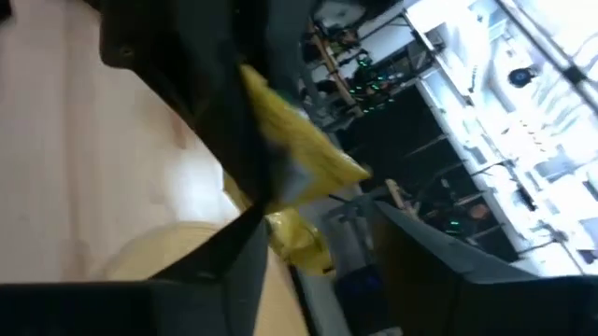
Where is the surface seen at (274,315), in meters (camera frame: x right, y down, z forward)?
(-0.034, 0.221, 0.448)

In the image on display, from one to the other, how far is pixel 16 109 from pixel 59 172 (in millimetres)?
68

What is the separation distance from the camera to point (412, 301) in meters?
0.077

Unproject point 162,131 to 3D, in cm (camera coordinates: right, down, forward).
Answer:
(-19.5, -5.1, 43.8)

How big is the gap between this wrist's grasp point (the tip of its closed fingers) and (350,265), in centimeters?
331.3

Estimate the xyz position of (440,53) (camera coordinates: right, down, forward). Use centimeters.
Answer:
(211.8, -166.4, 446.1)

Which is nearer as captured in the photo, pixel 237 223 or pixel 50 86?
pixel 237 223

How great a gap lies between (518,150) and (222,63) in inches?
182.00

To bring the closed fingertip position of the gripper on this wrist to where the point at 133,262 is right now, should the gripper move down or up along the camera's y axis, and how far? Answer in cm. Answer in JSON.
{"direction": "down", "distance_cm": 7.8}

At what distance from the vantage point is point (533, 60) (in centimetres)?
334.3

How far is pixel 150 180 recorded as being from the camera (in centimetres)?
37.5

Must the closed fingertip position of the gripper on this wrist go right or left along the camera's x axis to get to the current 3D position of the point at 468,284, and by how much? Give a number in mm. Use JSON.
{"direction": "right", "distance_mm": 22}

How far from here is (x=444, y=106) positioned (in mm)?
4475

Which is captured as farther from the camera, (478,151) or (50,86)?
(478,151)

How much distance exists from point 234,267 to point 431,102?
5.062m

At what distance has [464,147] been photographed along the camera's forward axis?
420.2 cm

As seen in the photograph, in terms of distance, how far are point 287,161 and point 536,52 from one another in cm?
427.6

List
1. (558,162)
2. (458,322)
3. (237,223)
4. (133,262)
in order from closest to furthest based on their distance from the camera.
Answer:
(458,322) → (237,223) → (133,262) → (558,162)

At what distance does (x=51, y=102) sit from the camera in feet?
1.024

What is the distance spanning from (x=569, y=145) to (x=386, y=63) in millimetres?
2287

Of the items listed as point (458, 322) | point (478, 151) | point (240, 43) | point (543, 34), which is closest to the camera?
point (458, 322)

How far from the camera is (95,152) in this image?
32.8 centimetres

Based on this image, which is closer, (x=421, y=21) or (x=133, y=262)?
(x=133, y=262)

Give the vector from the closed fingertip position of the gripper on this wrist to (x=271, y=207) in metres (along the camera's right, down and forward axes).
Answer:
(-0.020, -0.004, 0.001)

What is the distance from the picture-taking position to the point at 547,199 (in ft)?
11.085

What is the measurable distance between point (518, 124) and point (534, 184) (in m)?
0.833

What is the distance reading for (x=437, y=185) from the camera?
3.559 m
